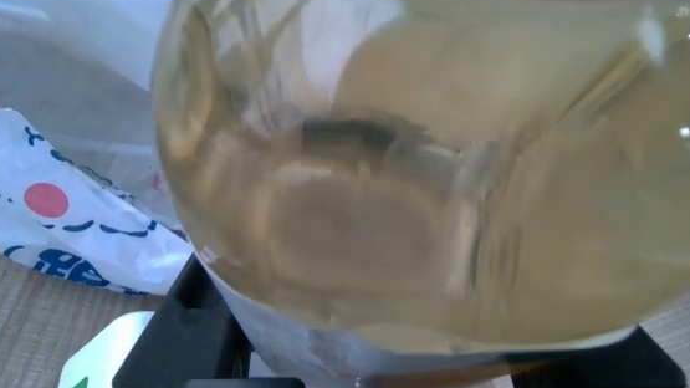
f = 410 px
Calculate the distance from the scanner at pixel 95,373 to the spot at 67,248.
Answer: 64 millimetres
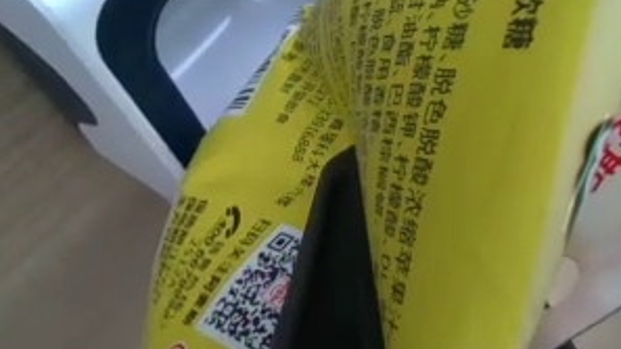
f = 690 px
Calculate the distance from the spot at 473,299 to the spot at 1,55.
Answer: 191 millimetres
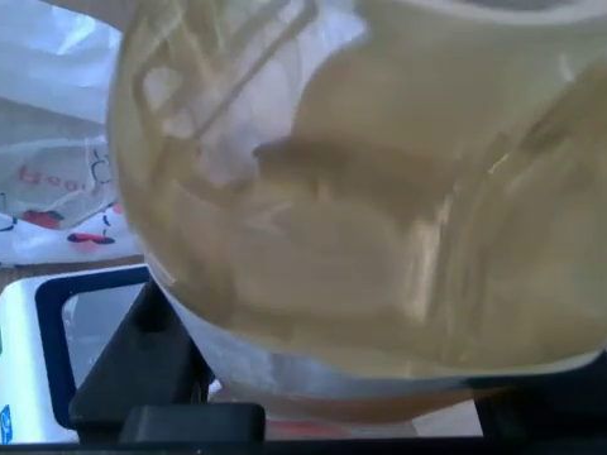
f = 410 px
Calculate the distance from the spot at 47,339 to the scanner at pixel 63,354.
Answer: 13 millimetres
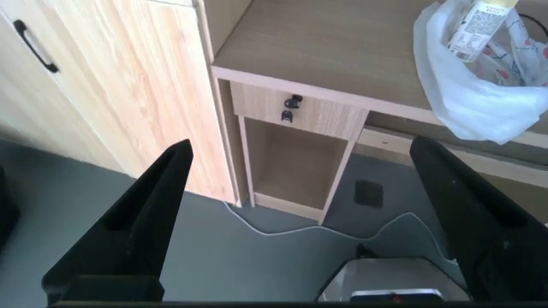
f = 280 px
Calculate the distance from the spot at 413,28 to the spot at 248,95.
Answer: 405 millimetres
